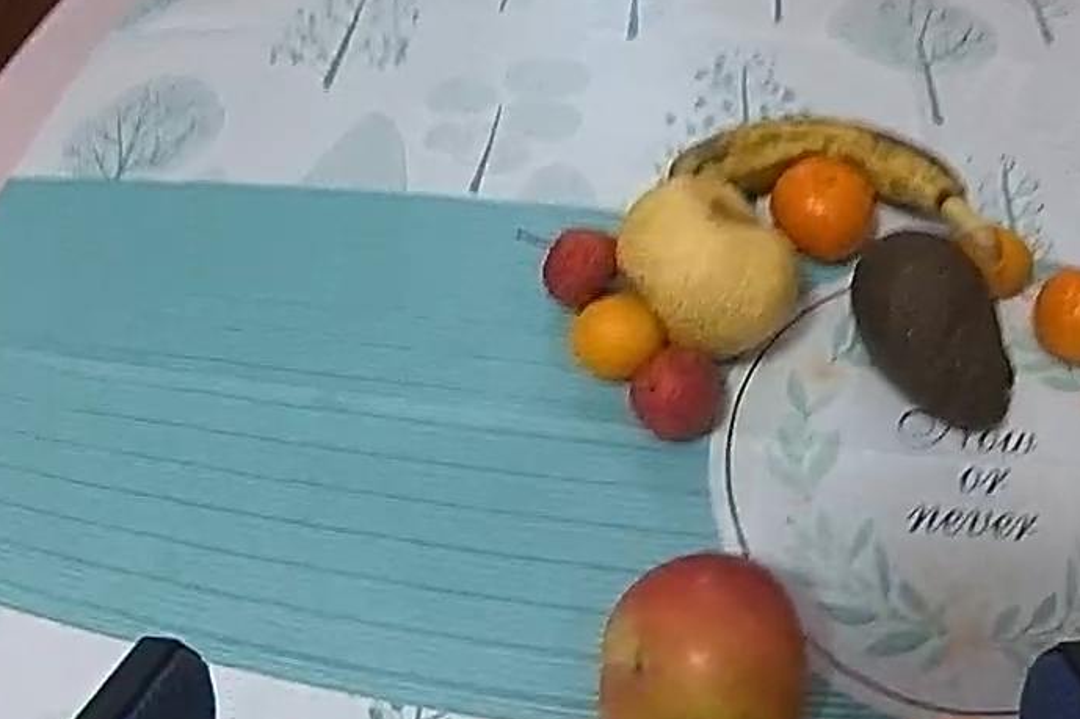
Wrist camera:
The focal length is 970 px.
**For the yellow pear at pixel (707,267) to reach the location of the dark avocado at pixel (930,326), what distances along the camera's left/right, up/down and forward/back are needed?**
Right by 8.2 cm, down by 2.1 cm, back by 0.2 cm.

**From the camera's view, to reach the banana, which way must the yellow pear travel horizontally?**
Right.

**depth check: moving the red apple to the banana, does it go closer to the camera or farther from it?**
Farther.

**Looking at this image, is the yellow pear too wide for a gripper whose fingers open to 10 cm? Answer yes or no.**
No.

